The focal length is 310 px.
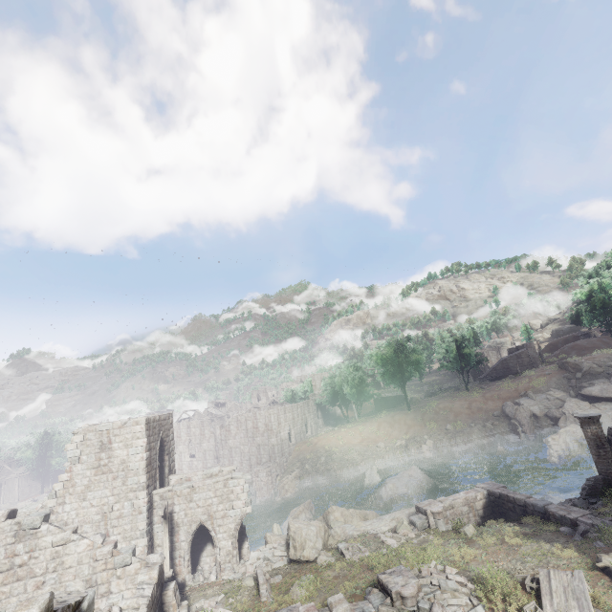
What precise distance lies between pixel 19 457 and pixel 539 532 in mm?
99284

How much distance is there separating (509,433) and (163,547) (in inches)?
1634

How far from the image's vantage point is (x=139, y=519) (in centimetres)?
1808

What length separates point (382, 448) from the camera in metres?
44.3

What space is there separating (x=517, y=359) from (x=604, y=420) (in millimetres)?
22404

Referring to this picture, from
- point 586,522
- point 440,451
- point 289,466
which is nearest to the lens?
point 586,522

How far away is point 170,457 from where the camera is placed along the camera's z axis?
77.1ft

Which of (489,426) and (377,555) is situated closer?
(377,555)

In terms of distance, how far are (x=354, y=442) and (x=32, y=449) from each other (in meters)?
64.4

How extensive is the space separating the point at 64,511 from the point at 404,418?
142 feet

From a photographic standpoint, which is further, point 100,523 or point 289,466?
point 289,466

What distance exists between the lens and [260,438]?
45.8m

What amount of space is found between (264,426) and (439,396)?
1236 inches

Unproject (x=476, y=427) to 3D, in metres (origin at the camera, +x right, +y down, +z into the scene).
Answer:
(24.02, 17.16, 43.06)

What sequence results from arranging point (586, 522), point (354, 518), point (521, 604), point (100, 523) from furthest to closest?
point (354, 518) → point (100, 523) → point (586, 522) → point (521, 604)

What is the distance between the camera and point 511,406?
43.2 meters

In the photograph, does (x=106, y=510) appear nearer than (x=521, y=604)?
No

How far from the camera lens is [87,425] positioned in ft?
74.8

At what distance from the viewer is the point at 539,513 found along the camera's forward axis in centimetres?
1661

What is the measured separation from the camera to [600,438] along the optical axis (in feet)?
60.0

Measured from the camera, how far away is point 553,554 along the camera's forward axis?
13328 millimetres

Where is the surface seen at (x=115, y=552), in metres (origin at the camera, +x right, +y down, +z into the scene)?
(-8.68, 11.21, 13.93)

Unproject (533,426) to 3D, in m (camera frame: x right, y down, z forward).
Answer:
(29.57, 15.75, 39.84)
